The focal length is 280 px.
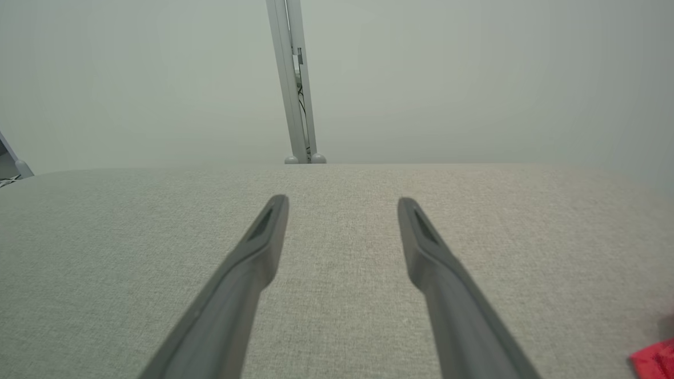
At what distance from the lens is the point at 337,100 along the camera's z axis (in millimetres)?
668

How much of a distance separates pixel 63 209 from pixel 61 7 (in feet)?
1.972

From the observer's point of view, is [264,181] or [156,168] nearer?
[264,181]

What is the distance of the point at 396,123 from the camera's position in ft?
2.194

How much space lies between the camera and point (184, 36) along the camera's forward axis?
633 mm

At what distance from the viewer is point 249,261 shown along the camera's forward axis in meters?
0.077

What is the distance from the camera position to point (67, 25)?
0.657m

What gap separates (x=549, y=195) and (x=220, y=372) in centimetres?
37.3

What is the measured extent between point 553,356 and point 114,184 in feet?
1.849

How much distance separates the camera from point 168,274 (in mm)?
249

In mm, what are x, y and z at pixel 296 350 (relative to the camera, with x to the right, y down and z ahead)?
(-27, 106, 184)

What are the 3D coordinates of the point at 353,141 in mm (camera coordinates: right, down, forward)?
(42, -124, 712)

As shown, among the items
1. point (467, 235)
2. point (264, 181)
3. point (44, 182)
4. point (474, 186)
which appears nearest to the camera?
point (467, 235)

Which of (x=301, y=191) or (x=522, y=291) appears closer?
(x=522, y=291)

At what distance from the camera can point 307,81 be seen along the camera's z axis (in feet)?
2.159

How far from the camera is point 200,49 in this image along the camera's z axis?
25.29 inches

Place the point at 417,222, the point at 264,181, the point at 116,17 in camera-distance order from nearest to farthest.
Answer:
the point at 417,222
the point at 264,181
the point at 116,17

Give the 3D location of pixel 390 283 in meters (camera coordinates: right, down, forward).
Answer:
(0.043, 0.074, 0.220)

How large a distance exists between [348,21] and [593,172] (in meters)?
0.514

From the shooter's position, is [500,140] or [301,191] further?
[500,140]

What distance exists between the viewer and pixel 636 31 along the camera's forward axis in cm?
48.1

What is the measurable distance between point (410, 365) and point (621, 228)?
261mm

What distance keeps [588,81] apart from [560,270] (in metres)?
0.551
